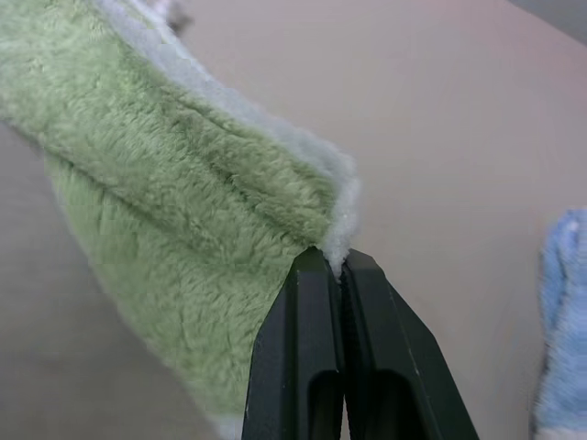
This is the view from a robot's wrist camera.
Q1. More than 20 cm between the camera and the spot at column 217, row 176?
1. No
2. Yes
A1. 1

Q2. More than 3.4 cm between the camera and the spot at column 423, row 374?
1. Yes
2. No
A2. 1

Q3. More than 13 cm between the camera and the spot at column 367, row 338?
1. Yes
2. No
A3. 2

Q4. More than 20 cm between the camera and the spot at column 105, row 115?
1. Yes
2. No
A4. 2

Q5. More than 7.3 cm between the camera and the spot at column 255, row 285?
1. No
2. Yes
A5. 2

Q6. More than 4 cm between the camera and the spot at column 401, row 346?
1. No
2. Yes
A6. 2

